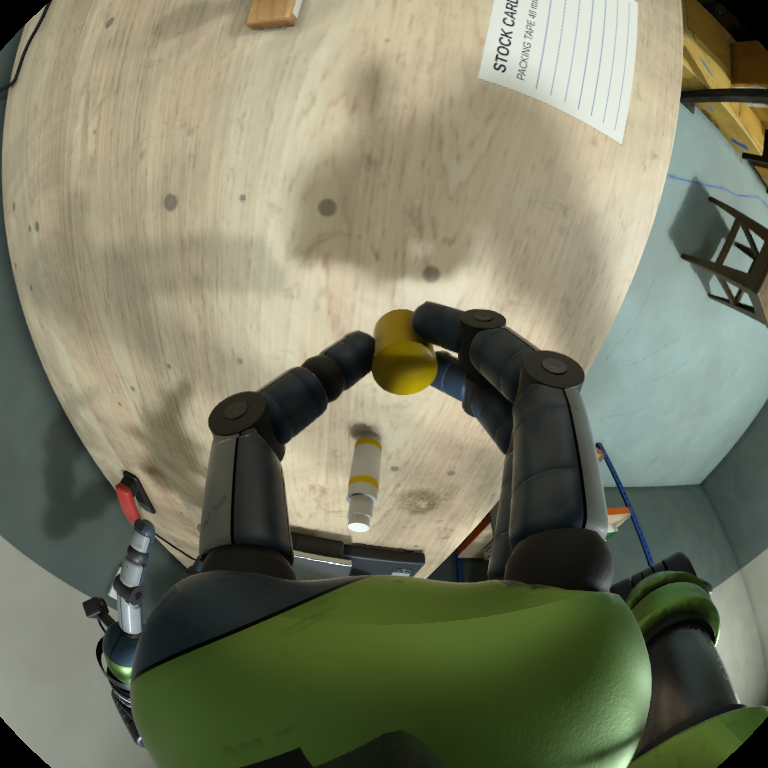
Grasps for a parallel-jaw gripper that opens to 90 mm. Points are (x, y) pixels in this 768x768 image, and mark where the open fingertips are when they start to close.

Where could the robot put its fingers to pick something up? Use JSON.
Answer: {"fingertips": [[333, 488], [391, 496]]}

